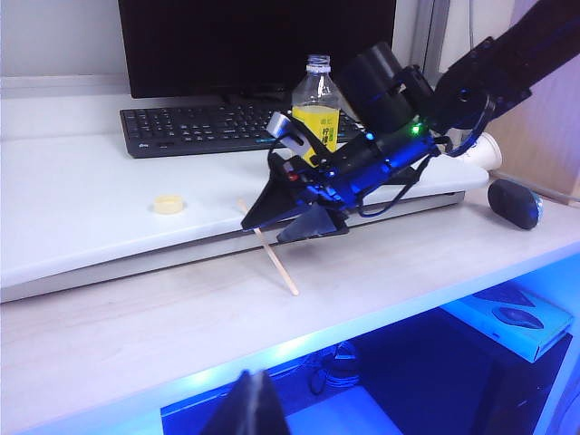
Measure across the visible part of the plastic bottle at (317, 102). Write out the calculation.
True span ≈ 6.6 cm
Opposite edges: (291, 100), (339, 104)
Apparent span = √((339 - 291)² + (104 - 100)²) = 48 px
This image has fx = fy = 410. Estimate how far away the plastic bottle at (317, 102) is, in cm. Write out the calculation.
Depth = focal length · true span / apparent span = 410 · 6.6 / 48 = 56.4 cm
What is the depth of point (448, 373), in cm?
92.0
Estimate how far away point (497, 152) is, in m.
0.760
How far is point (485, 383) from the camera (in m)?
0.834
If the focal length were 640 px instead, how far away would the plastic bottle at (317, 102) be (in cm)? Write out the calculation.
Depth = focal length · true span / apparent span = 640 · 6.6 / 48 = 88.0 cm
